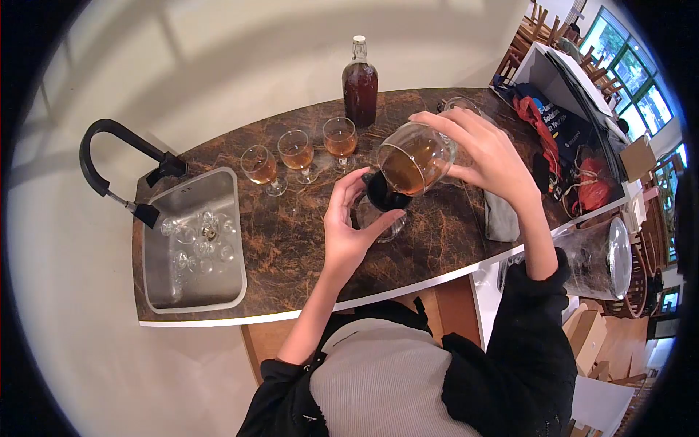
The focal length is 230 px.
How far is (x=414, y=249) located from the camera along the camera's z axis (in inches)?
21.03

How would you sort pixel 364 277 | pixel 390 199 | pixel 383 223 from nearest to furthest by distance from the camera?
1. pixel 383 223
2. pixel 390 199
3. pixel 364 277

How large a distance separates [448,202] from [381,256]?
9.29 inches

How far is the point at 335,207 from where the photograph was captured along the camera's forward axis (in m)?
0.278

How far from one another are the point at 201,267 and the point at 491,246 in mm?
982

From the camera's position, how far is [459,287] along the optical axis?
3.028 feet

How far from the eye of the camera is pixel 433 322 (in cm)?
129.9

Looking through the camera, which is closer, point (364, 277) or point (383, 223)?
point (383, 223)

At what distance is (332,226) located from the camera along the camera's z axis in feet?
0.914

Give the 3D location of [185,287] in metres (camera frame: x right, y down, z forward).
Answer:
(-0.666, 0.266, 0.706)

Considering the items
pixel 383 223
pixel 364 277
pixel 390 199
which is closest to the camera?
pixel 383 223

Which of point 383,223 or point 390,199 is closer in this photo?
point 383,223

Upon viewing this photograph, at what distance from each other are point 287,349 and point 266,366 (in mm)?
61

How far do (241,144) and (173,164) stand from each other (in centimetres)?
31.6

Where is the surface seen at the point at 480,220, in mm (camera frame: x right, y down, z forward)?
(364, -4, 546)

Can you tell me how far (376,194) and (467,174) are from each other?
124 mm

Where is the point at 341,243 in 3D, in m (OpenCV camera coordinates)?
(-0.010, 0.026, 0.276)

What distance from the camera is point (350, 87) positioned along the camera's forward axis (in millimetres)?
497

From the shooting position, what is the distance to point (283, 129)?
643 mm

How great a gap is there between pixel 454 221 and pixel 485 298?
441 millimetres

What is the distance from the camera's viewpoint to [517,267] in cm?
33.8

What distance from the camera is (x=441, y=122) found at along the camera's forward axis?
20.0 centimetres
